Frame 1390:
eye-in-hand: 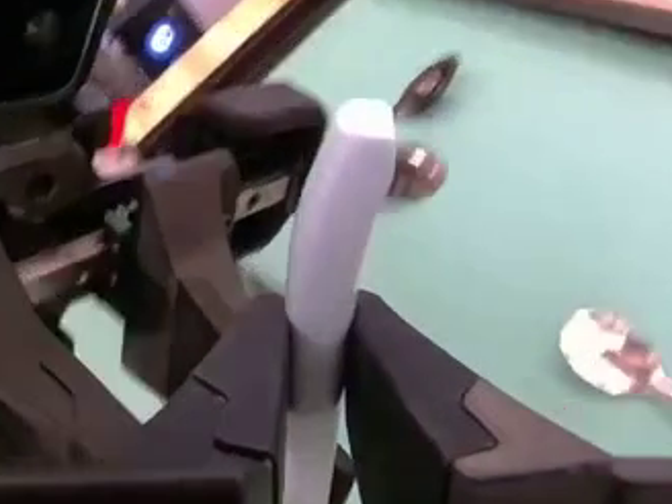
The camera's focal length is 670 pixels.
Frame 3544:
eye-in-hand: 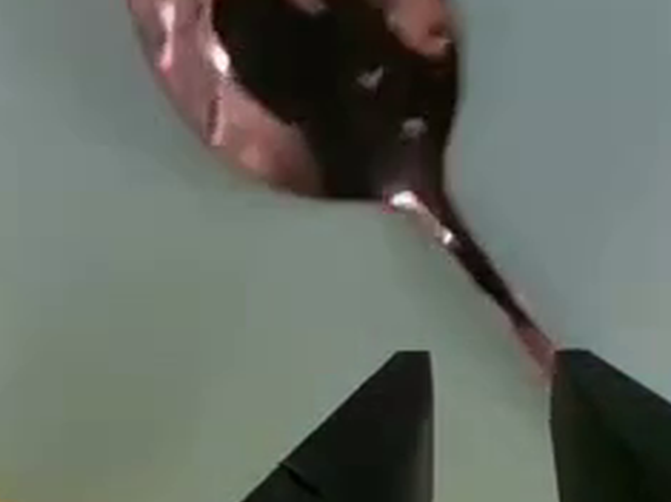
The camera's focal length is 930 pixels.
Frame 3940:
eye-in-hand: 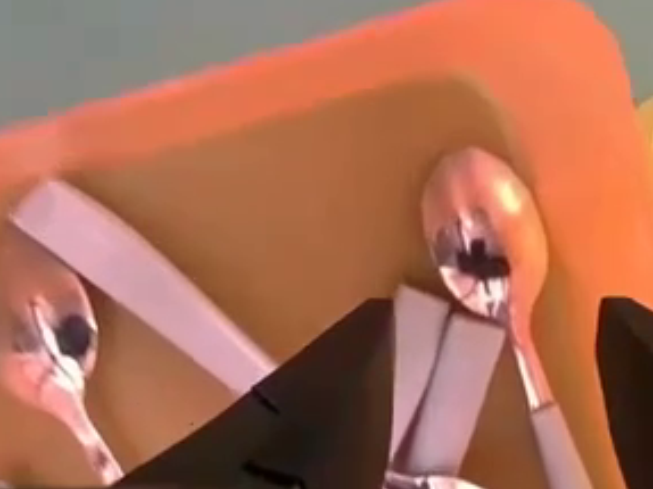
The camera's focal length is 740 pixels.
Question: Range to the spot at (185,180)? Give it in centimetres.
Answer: 19.1

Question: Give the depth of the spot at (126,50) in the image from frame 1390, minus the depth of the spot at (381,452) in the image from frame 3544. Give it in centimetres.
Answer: 178.8

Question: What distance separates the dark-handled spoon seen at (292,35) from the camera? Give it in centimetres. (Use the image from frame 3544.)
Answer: 13.3

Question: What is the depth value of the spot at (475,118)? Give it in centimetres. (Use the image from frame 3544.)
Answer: 14.4

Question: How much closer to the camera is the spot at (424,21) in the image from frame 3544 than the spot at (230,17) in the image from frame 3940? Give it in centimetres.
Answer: 5.0

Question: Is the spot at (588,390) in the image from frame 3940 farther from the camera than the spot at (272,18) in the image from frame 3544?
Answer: Yes

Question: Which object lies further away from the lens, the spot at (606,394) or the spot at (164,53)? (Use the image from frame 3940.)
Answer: spot at (164,53)

